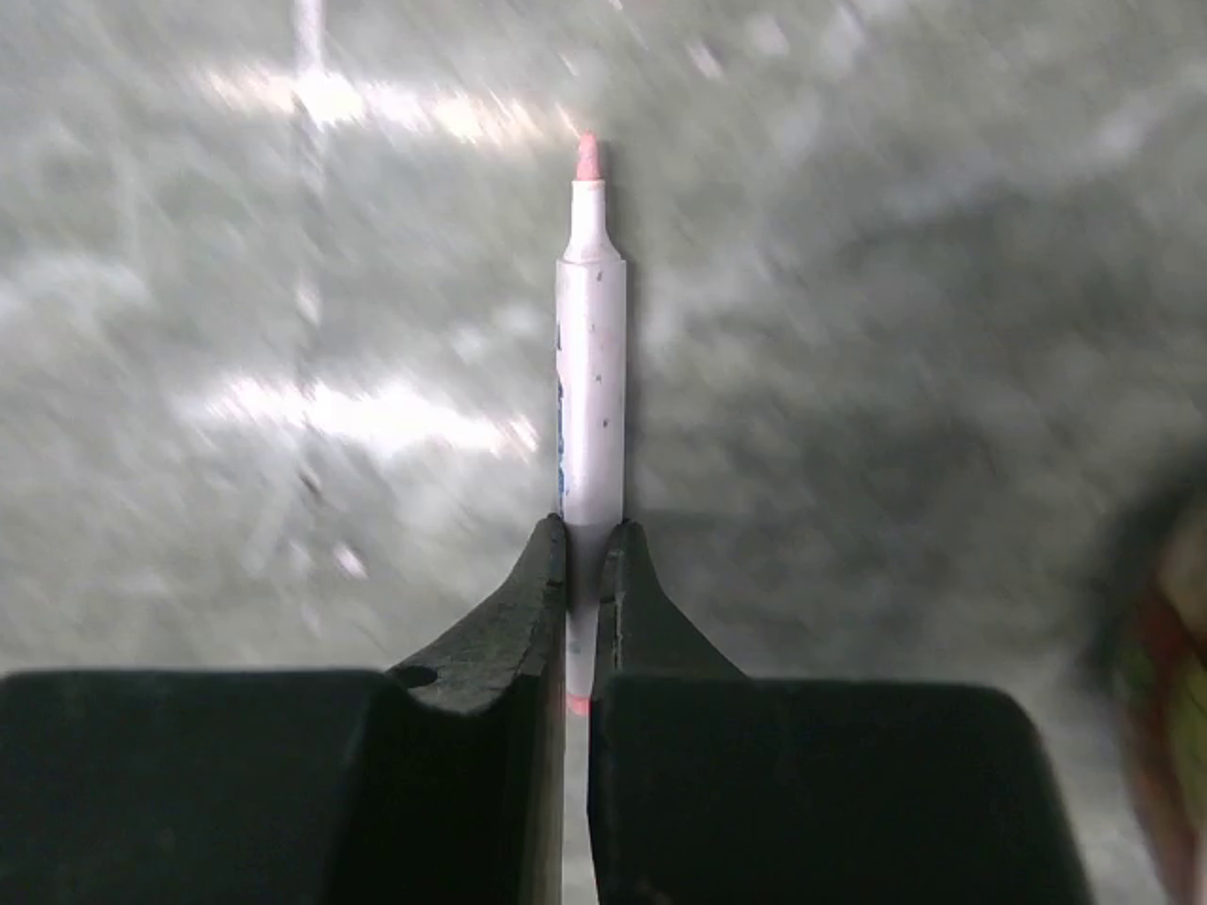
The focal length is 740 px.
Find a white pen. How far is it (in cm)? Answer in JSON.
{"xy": [593, 283], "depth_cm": 12.3}
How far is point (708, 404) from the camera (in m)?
0.143
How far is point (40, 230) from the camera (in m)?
0.142
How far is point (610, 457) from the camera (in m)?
0.135
